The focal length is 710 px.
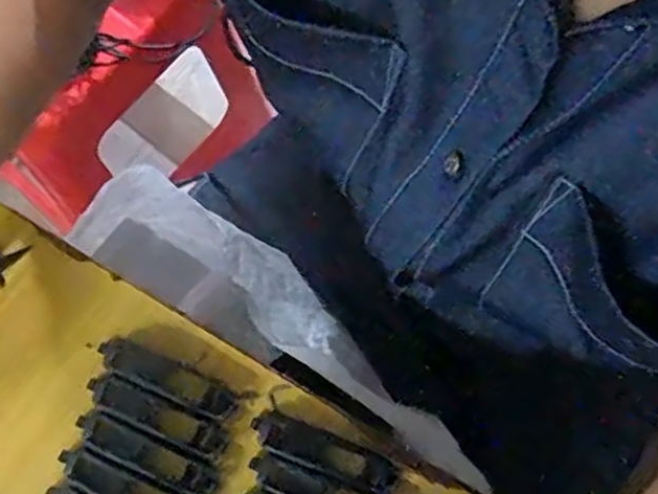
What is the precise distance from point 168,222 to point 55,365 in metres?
0.195

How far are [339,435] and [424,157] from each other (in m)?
0.150

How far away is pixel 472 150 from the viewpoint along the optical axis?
0.883ft

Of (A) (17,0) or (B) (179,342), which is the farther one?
(B) (179,342)

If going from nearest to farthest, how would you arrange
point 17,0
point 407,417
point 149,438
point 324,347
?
point 17,0
point 149,438
point 407,417
point 324,347

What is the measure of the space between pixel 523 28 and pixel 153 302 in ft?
0.755

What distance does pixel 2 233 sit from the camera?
372 millimetres

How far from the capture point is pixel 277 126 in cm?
63.5

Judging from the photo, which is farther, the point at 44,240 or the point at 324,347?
the point at 324,347

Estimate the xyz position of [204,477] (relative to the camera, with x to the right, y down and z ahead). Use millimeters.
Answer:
(-61, 113, 346)

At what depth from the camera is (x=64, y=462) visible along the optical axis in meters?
0.348

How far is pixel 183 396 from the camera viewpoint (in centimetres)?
35.7

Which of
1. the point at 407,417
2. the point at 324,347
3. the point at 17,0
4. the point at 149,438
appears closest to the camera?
the point at 17,0

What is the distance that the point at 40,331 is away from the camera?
362 millimetres

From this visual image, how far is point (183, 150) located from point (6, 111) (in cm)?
90.7

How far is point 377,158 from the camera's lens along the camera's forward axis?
310 millimetres

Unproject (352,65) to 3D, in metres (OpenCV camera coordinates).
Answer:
(0.009, -0.072, 0.282)

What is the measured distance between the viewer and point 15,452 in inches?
13.77

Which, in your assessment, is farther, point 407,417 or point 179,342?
point 407,417

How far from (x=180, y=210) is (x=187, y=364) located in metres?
0.187

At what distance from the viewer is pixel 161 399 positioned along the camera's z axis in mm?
356

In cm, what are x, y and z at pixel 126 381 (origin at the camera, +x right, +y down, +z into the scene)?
(-10.3, 6.8, 35.8)
